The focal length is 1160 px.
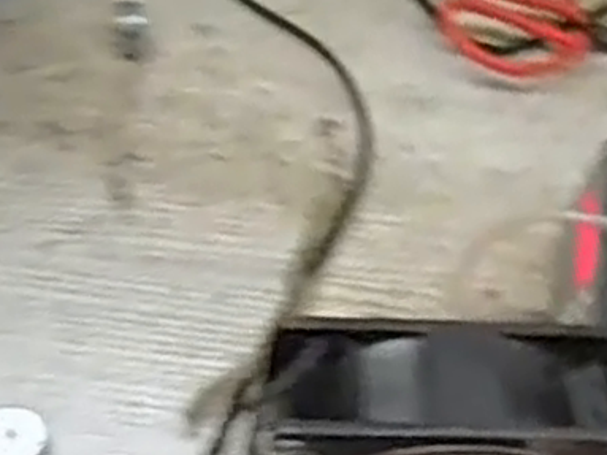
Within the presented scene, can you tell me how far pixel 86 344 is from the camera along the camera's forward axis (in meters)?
0.479

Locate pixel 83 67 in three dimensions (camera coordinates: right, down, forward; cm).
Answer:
(-10.4, -7.6, 54.9)

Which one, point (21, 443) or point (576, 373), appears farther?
point (21, 443)

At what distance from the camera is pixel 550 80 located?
1.897 ft

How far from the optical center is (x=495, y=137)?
21.99 inches

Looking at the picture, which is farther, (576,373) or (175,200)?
(175,200)

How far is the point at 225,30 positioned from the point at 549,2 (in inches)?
6.53

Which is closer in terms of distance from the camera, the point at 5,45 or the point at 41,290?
the point at 41,290

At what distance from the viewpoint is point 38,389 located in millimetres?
463

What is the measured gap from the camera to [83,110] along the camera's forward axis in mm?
538

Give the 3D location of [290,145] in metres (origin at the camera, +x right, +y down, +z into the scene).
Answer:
(-0.006, -0.038, 0.542)

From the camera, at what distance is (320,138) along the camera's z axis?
544mm

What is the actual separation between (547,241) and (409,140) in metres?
0.082

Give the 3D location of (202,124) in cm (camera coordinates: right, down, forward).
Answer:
(-4.7, -4.8, 54.4)

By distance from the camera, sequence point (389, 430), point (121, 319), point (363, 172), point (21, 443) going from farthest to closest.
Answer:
1. point (363, 172)
2. point (121, 319)
3. point (21, 443)
4. point (389, 430)

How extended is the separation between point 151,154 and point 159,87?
0.038 meters

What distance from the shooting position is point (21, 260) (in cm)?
49.3

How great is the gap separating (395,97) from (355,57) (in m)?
0.028

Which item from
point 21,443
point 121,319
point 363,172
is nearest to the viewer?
point 21,443

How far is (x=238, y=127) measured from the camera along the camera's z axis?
0.545m

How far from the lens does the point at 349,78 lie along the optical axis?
55.7cm

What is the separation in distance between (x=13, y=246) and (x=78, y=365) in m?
0.062
